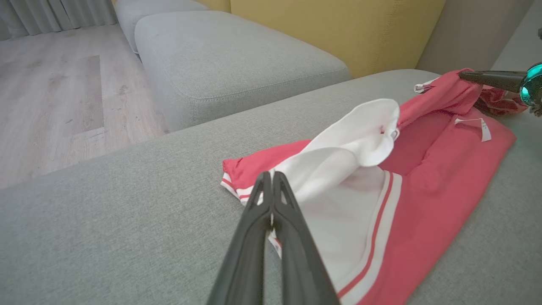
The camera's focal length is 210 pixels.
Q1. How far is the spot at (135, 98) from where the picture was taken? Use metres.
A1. Depth: 1.115 m.

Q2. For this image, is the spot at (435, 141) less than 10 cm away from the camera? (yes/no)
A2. no

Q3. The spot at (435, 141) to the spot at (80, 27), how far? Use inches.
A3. Close to 141.4 in.

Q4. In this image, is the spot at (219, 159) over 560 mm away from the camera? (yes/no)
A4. no

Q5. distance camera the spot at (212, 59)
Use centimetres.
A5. The spot at (212, 59) sits about 56.6 cm away.

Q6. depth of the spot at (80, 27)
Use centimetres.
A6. The spot at (80, 27) sits about 232.1 cm away.

